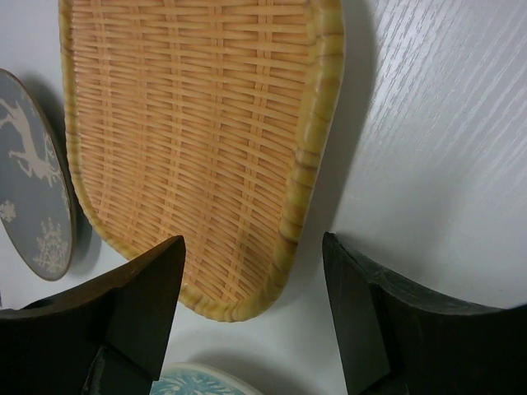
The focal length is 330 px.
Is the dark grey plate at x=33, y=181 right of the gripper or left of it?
left
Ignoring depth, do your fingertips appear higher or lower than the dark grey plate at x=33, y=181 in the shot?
lower
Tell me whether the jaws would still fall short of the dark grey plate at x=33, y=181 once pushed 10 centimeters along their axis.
yep
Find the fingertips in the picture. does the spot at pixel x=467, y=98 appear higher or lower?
higher
